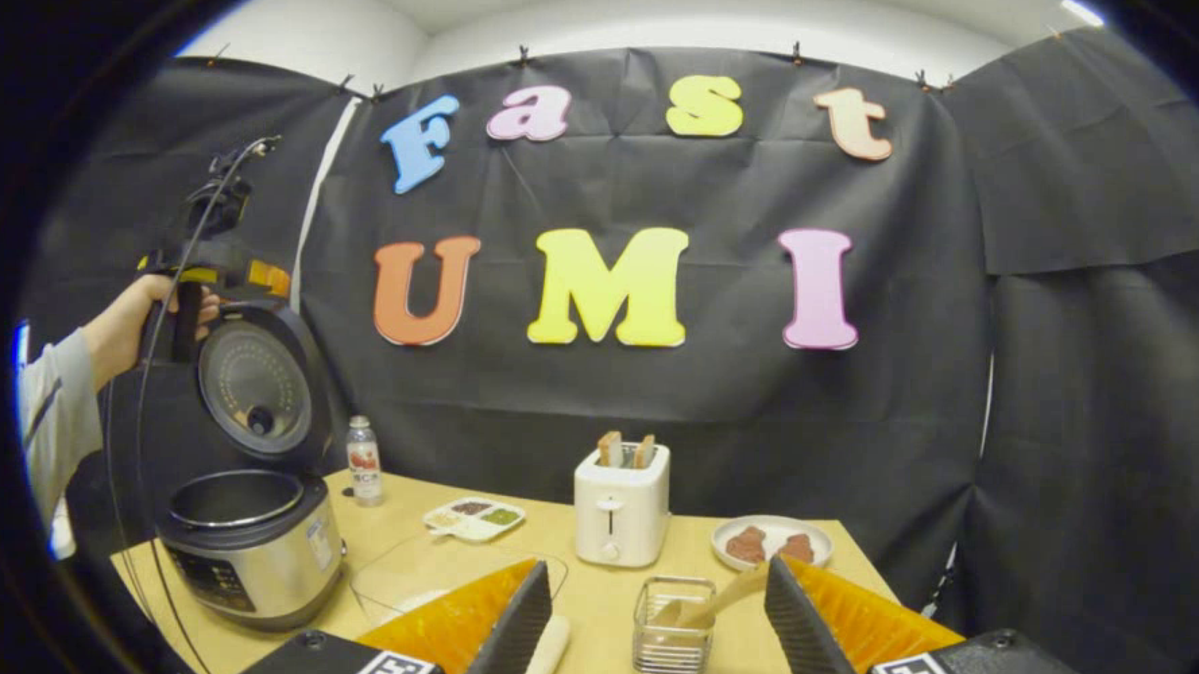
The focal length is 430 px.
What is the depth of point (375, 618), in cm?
36.5
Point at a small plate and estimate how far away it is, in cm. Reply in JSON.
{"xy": [780, 526], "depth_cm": 72.5}
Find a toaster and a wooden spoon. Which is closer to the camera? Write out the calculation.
Toaster: pixel (618, 492), depth ≈ 57.3 cm
Wooden spoon: pixel (684, 614), depth ≈ 35.8 cm
Compare the depths: 35.8 < 57.3
Closer to the camera: wooden spoon
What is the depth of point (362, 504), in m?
0.678
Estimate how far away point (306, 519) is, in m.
0.339
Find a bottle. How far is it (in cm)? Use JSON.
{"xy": [360, 438], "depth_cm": 66.0}
